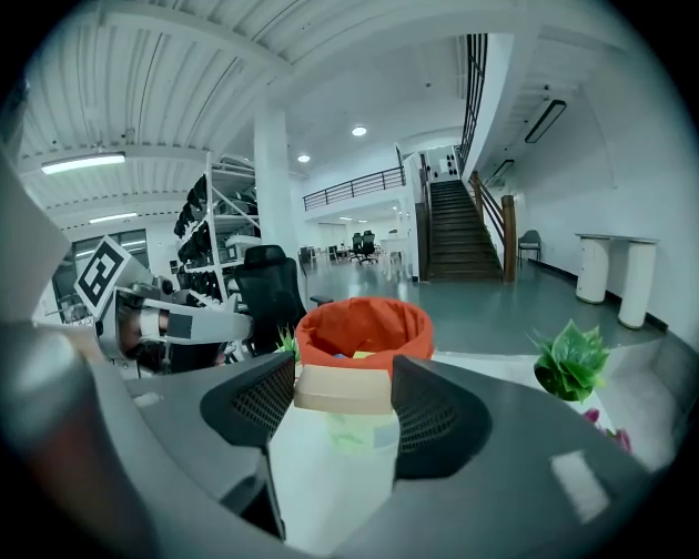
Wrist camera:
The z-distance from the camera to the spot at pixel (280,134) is 131.0cm.
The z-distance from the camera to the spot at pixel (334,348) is 29.2cm.
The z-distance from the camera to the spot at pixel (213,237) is 109.0cm.
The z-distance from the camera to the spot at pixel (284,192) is 143.9cm.
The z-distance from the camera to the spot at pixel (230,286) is 139.7cm.
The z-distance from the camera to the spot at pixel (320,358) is 15.8cm.
